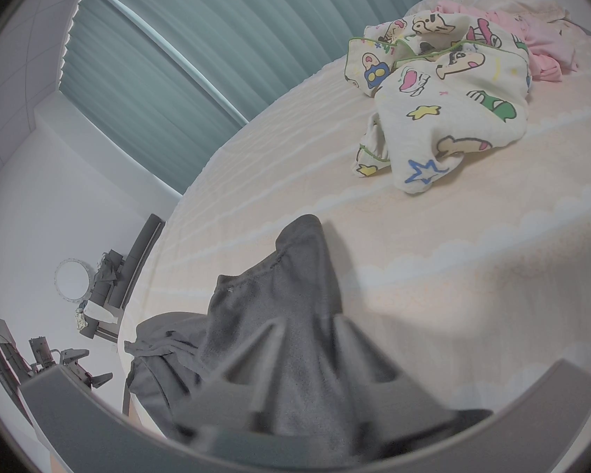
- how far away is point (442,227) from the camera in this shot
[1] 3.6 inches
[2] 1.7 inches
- [1] 3.6 inches
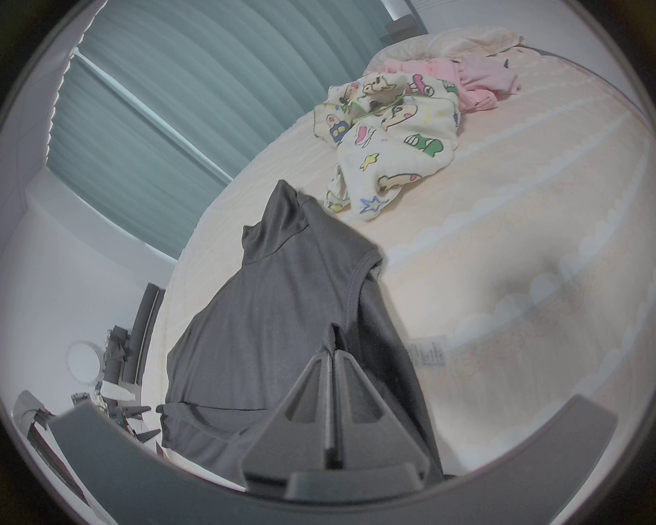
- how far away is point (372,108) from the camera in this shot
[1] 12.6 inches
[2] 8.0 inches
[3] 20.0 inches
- [2] 8.0 inches
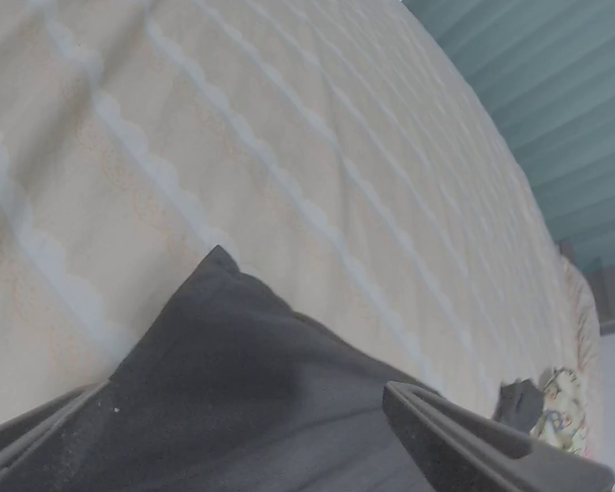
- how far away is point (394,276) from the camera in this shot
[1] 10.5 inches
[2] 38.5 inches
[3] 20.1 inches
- [1] 10.5 inches
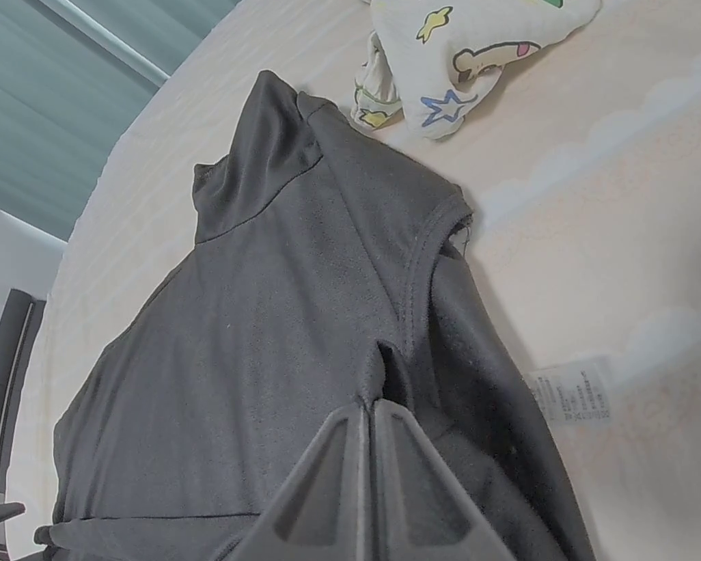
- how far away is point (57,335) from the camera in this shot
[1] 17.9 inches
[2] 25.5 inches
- [2] 25.5 inches
